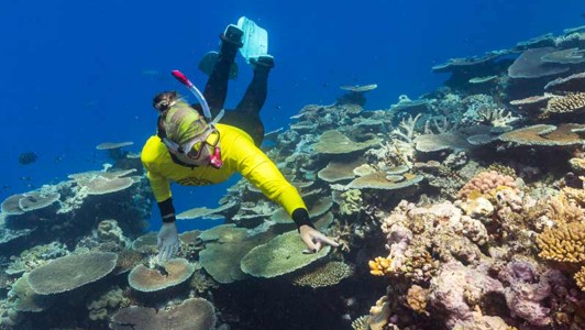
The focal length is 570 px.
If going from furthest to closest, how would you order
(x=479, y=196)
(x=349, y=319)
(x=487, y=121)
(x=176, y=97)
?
(x=487, y=121), (x=349, y=319), (x=479, y=196), (x=176, y=97)

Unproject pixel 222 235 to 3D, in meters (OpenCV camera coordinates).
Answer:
(-1.25, 1.18, 9.57)

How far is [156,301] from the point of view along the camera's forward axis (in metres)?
8.80

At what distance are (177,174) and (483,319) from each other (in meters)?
2.75

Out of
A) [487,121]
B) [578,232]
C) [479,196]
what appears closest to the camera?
[578,232]

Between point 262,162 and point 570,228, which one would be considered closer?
point 570,228

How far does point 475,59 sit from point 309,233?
40.3 ft

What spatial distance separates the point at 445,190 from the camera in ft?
26.5

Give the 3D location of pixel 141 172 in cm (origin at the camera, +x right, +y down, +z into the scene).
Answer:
(-408, 20, 1451)

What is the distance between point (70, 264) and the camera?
930 centimetres

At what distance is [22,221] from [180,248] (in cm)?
546

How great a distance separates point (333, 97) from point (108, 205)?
61849 mm

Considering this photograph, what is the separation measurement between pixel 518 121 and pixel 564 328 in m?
6.45

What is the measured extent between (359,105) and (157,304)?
907cm

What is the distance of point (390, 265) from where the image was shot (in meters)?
4.81

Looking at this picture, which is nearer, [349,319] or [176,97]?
[176,97]

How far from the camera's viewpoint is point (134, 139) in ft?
203

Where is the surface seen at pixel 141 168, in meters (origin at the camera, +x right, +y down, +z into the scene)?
(-4.06, 0.11, 14.45)

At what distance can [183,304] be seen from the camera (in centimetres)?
853

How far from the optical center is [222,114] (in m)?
8.82

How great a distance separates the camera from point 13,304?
9099 mm

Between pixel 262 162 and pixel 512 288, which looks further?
pixel 262 162

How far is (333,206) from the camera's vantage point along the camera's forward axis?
9.27m
